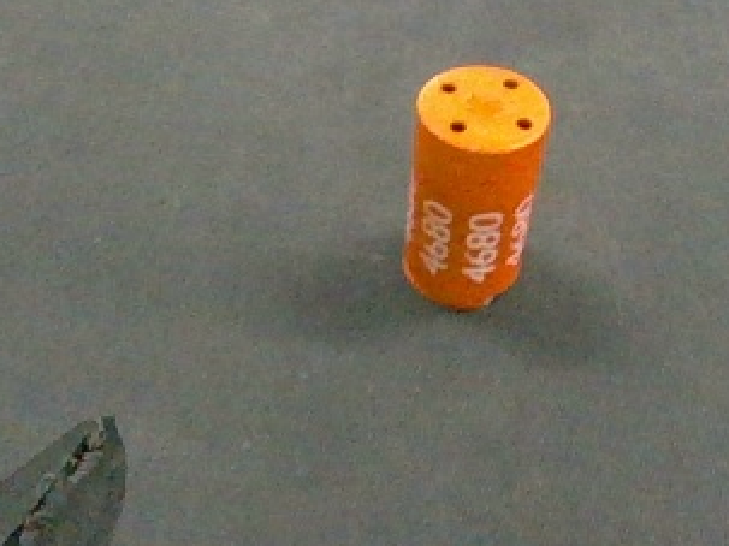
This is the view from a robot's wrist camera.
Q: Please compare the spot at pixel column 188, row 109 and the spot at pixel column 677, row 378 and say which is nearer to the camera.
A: The spot at pixel column 677, row 378.
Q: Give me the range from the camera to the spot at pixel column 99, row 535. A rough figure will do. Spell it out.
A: Ten centimetres.
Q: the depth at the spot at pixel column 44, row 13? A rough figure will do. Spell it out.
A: Forty-seven centimetres.
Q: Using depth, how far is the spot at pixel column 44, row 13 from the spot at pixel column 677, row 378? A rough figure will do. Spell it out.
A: Thirty-four centimetres.
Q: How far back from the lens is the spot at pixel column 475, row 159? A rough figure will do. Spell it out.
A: Thirty centimetres.
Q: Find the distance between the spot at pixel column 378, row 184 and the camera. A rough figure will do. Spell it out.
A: Thirty-nine centimetres.
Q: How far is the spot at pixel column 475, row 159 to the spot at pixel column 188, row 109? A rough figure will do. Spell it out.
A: Seventeen centimetres.
